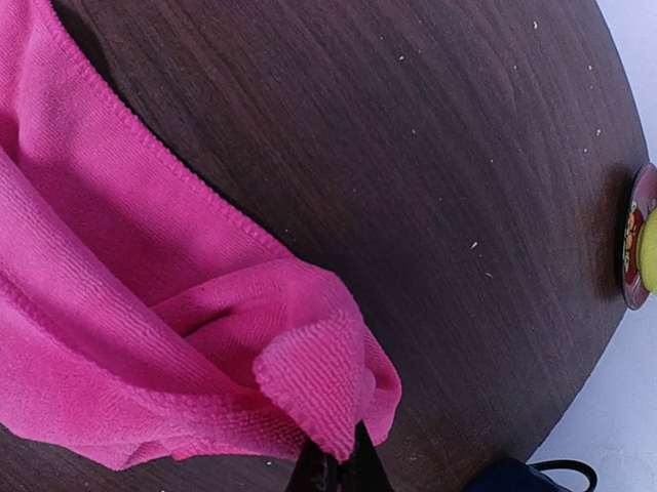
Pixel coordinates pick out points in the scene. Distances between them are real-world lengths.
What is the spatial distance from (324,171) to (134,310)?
0.092 meters

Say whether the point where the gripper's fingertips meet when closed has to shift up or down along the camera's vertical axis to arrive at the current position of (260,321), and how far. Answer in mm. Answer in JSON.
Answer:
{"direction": "up", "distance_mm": 26}

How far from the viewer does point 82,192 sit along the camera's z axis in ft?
0.342

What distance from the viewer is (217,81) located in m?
0.123

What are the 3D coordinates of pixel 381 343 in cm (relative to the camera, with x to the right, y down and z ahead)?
(2.4, 5.0, 16.8)

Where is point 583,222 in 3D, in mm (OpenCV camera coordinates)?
(202, -17, 231)

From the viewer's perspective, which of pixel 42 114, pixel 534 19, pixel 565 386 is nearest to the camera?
pixel 42 114

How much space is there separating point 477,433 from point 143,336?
23.1cm

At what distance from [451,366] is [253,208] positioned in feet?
0.473

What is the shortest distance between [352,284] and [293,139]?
0.225ft

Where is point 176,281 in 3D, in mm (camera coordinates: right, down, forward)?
(-59, 14, 122)

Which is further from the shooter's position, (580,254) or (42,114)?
(580,254)

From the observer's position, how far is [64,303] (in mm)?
85

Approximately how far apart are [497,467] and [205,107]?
12.85 inches

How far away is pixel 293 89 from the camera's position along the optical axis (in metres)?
0.135

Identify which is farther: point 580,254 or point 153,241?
point 580,254

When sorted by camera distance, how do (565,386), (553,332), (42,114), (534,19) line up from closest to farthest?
(42,114)
(534,19)
(553,332)
(565,386)

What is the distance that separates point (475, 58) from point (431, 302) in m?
0.140

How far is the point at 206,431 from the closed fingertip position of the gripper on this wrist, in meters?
0.038

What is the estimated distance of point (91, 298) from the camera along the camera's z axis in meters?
0.088

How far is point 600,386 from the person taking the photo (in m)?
0.304

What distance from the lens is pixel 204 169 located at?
126mm

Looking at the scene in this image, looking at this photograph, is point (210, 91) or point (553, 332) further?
point (553, 332)

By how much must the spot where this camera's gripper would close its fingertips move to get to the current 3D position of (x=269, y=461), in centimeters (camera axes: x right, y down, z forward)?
(-3.5, 5.8, 6.2)

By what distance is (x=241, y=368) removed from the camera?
119 millimetres

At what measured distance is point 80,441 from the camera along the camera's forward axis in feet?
0.311

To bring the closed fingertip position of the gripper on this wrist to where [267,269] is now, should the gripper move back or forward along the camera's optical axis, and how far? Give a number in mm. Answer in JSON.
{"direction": "forward", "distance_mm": 34}
